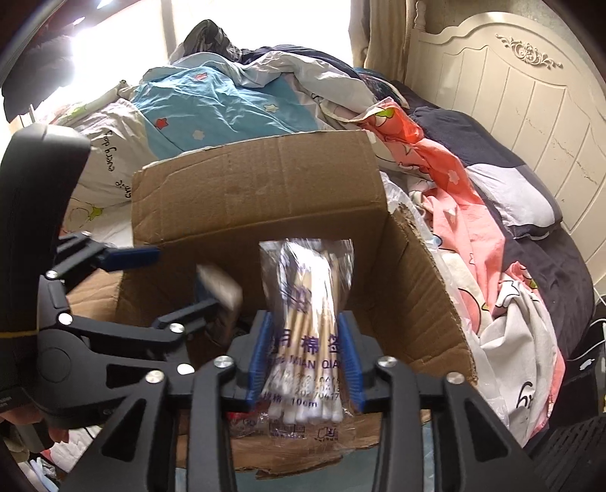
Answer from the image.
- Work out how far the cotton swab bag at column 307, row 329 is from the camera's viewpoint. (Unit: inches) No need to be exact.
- In this image, the depth of the cotton swab bag at column 307, row 329 is roughly 5 inches.
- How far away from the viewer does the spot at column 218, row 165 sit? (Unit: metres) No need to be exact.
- Relative to the camera, the spot at column 218, row 165 sits at a depth of 0.18 metres.
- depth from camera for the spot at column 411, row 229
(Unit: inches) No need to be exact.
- From the lens, the spot at column 411, row 229 is about 7 inches away.
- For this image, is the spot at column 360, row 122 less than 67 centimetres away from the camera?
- Yes
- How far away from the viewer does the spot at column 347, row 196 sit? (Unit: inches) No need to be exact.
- The range from the camera to the spot at column 347, row 196 is 7 inches.
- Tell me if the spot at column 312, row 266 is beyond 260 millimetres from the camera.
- No
